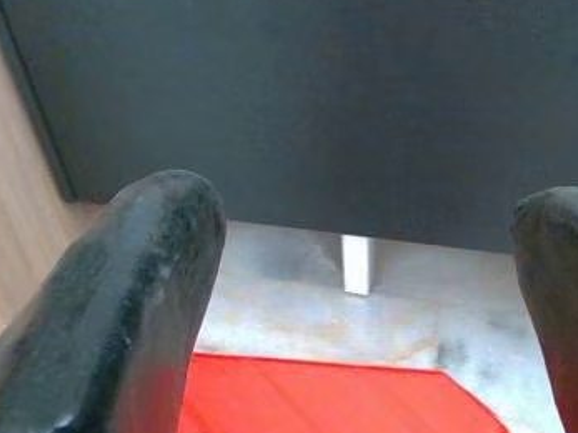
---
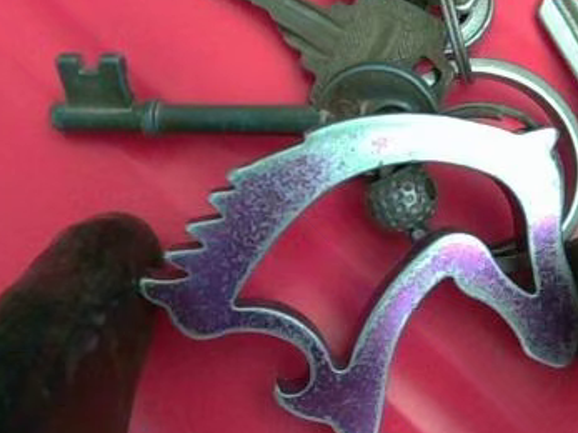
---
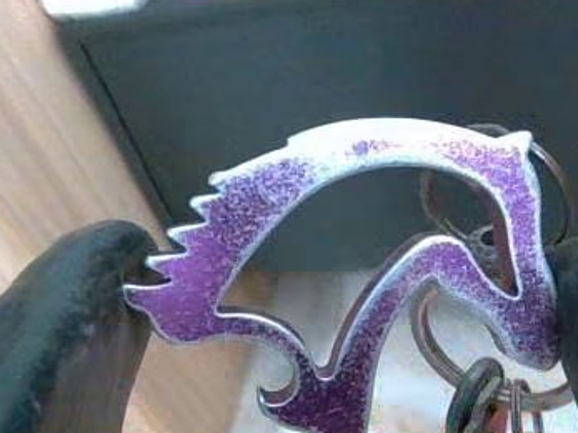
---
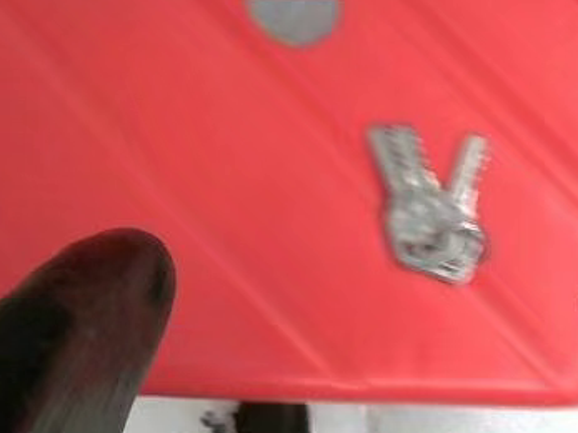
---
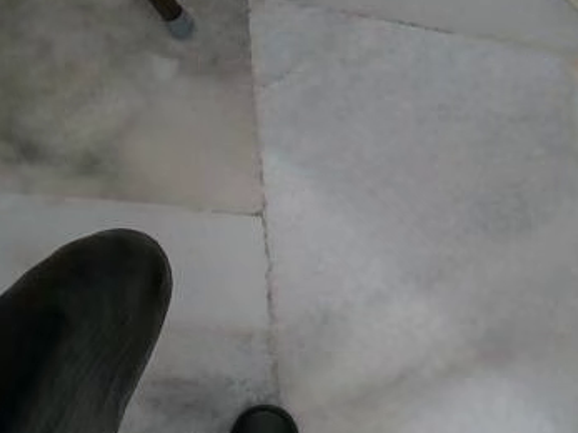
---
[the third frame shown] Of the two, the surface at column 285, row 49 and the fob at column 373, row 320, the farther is the surface at column 285, row 49.
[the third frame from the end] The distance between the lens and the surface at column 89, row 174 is 63.3 cm.
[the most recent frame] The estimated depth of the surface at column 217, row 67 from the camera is 68.8 cm.
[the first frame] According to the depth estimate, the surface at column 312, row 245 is 119.6 cm from the camera.
